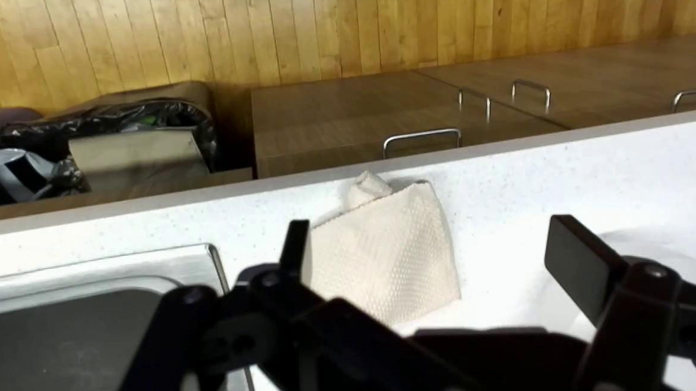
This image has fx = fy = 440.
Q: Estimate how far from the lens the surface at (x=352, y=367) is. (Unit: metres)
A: Maybe 0.081 meters.
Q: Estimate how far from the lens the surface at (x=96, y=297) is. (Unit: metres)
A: Maybe 0.432 meters.
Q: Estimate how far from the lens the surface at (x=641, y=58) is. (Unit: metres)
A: Maybe 1.038 meters.
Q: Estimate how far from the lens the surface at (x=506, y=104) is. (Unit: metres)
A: Maybe 0.745 meters.
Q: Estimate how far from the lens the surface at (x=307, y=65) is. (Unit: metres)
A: Maybe 1.264 meters.
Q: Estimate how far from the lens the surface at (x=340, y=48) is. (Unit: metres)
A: Maybe 1.262 meters.
